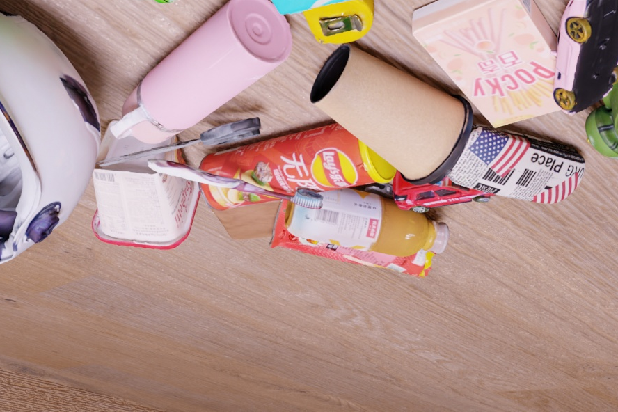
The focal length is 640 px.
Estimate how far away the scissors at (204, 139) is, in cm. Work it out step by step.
Edges: (98, 166), (261, 125)
Actual size parallel to the image plane ≈ 17.1 cm
Size in pixels = sqrt((261 - 98)^2 + (166 - 125)^2) = 168 px
Depth = focal length * actual size / size in pixels = 640 * 17.1 / 168 = 65.1 cm
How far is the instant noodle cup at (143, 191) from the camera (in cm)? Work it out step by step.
Edges: (165, 139), (165, 248)
Actual size parallel to the image plane ≈ 12.6 cm
Size in pixels = 248 - 139 = 109 px
Depth = focal length * actual size / size in pixels = 640 * 12.6 / 109 = 74.0 cm
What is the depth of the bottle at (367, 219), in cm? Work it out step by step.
Edges: (287, 207), (448, 235)
Actual size parallel to the image plane ≈ 19.1 cm
Size in pixels = sqrt((448 - 287)^2 + (235 - 207)^2) = 163 px
Depth = focal length * actual size / size in pixels = 640 * 19.1 / 163 = 75.0 cm
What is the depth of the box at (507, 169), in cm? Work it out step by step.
Edges: (460, 154), (579, 182)
Actual size parallel to the image plane ≈ 12.2 cm
Size in pixels = sqrt((579 - 460)^2 + (182 - 154)^2) = 122 px
Depth = focal length * actual size / size in pixels = 640 * 12.2 / 122 = 64.0 cm
